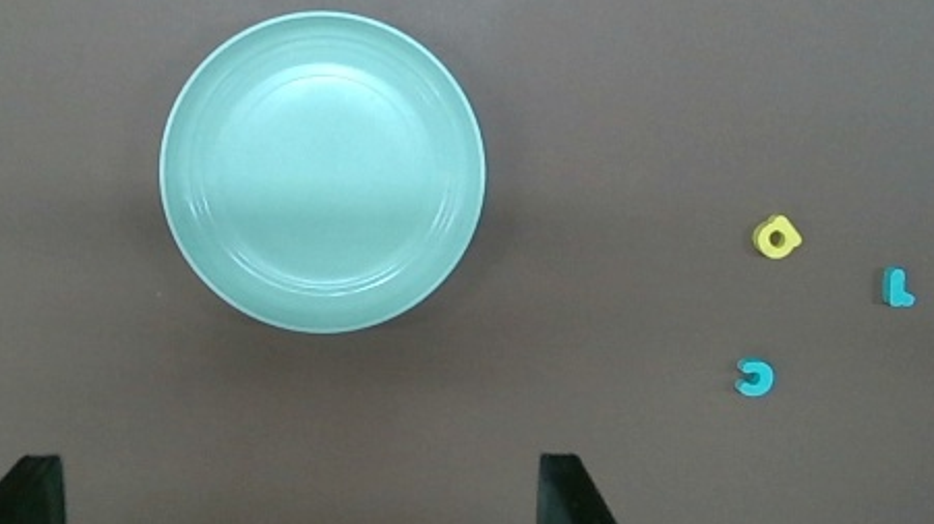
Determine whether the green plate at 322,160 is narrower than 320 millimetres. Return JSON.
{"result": true}

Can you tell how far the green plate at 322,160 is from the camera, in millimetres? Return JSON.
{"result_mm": 507}

